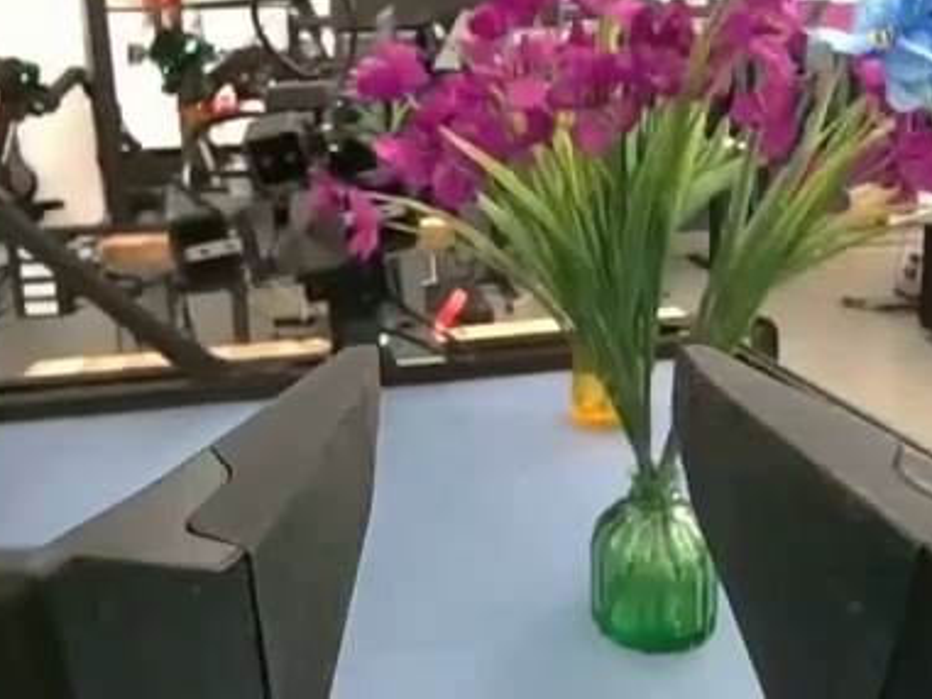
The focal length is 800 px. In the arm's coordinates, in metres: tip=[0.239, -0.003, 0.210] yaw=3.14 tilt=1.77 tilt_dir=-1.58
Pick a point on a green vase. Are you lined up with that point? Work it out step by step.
Green vase: at (654, 568)
Spot straight below the gripper: below the image
Gap right in the image ~ 0.072 m
Gap up in the image ~ 0.240 m
Image right, in the arm's axes = (cos(yaw), sin(yaw)) = (cos(3.14), sin(3.14)) = (-1.000, 0.002)
Image up, in the arm's axes = (-sin(yaw), cos(yaw)) = (-0.002, -1.000)
Move = gap right * image right + gap up * image up = 0.072 * (-1.000, 0.002) + 0.240 * (-0.002, -1.000) = (-0.072, -0.240) m
Target = tip + move = (0.239, -0.003) + (-0.072, -0.240) = (0.167, -0.243) m
Length of the move = sqrt((-0.072)**2 + (-0.240)**2) = 0.251 m
Lined up (within 0.02 m)? 0.251 >= 0.02, so no
